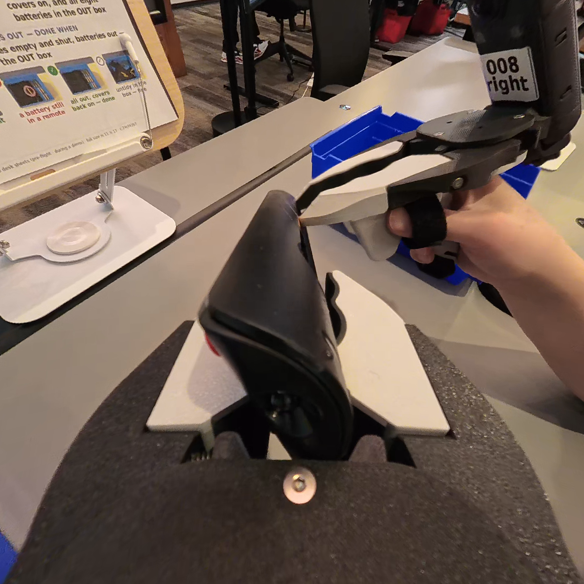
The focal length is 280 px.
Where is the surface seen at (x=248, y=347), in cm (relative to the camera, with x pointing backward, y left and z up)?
(-4.3, 0.7, -0.9)

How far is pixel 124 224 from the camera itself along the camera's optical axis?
41.8 centimetres

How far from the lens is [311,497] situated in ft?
0.16

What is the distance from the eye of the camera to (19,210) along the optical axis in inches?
57.51

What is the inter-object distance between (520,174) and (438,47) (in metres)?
1.26

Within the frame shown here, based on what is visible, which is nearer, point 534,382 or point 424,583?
point 424,583

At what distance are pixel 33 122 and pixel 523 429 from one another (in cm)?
55.0

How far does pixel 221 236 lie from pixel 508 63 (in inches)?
14.01

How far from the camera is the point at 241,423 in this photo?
2.81 inches

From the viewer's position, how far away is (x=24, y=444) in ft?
0.84

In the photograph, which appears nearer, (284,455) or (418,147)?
(418,147)

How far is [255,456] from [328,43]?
1405mm

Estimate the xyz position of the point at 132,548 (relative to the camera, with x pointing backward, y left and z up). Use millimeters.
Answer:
(-43, 24, -39)

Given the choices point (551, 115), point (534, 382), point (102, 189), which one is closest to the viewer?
point (551, 115)

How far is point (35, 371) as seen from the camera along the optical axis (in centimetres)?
29.4

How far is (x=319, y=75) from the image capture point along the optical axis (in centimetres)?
110.3

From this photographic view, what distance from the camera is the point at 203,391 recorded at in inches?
2.78

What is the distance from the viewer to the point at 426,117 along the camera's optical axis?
0.77 metres

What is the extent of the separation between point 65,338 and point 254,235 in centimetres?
34.3

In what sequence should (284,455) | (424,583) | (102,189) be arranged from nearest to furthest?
(424,583) < (284,455) < (102,189)

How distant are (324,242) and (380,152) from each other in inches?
9.10

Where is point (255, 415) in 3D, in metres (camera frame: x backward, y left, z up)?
(-0.070, 0.009, -0.031)

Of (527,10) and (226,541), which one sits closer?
(226,541)
